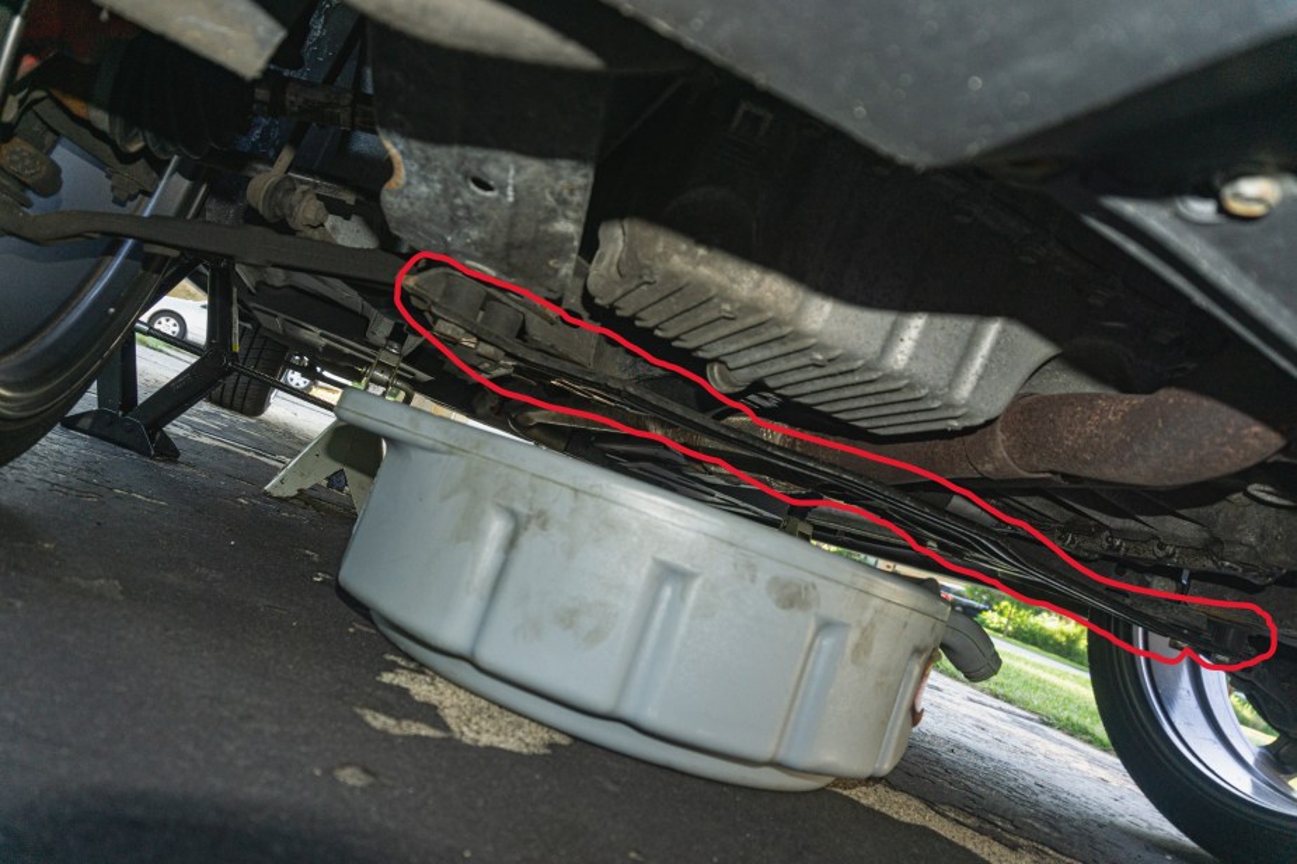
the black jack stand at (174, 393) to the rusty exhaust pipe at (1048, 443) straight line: 118.4 centimetres
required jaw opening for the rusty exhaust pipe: 5.7 centimetres
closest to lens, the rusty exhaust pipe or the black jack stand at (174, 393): The rusty exhaust pipe
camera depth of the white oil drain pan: 77.2 centimetres
